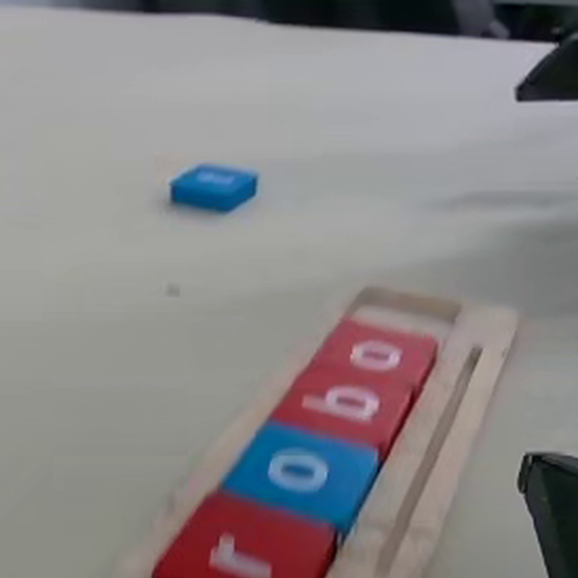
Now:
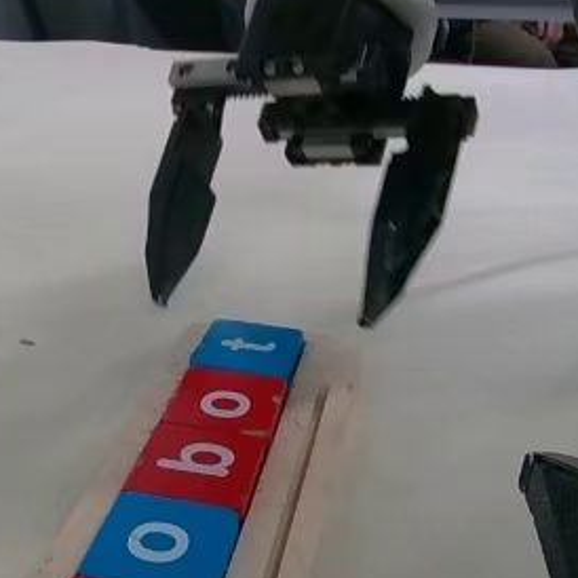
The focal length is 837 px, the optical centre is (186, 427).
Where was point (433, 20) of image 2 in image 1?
moved
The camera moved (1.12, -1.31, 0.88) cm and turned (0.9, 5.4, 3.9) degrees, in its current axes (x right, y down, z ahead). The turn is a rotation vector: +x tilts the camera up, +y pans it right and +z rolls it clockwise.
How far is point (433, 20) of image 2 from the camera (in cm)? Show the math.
Same point in image 1: it moved, so can't triangulate
Estimated depth ≈ 25.0 cm
